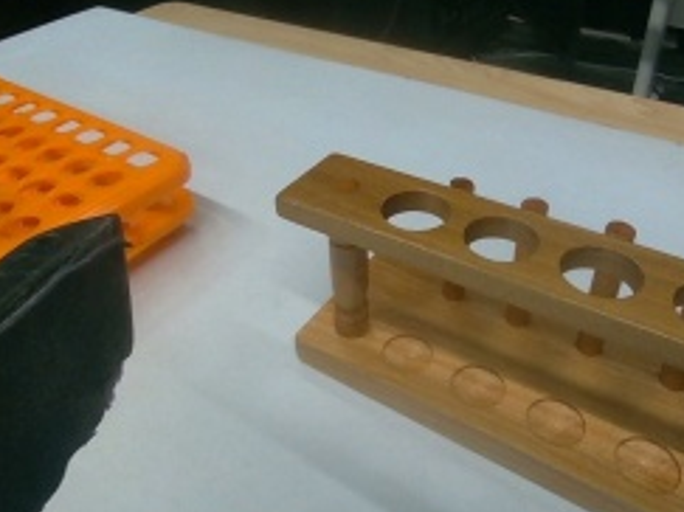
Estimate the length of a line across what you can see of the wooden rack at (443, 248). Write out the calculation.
Real size ≈ 9.0 cm
Edges: (549, 485), (621, 224)
Apparent size = sqrt((621 - 549)^2 + (485 - 224)^2) = 271 px
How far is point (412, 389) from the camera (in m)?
0.226
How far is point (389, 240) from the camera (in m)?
0.189
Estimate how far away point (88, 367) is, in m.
0.073
